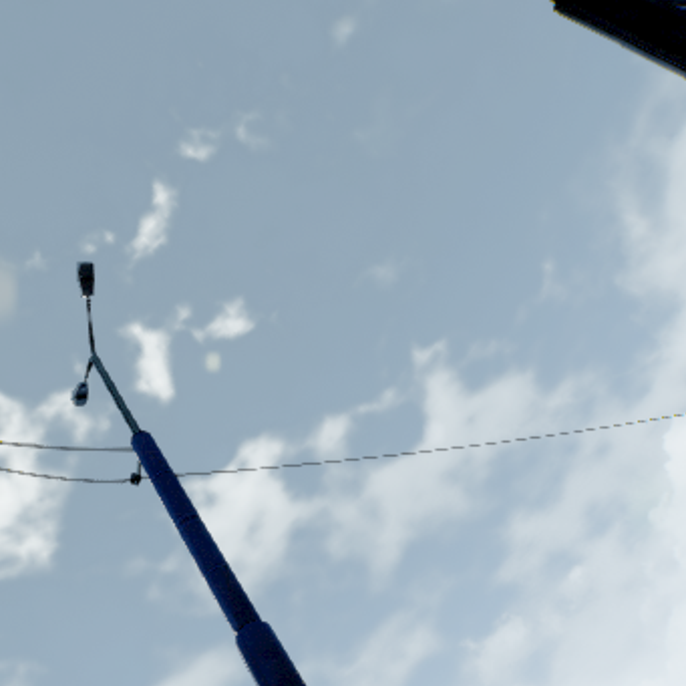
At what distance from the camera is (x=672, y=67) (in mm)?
10230

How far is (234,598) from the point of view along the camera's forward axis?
4875mm

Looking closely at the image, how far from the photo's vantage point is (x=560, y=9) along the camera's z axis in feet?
38.5

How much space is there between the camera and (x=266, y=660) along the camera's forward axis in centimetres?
441
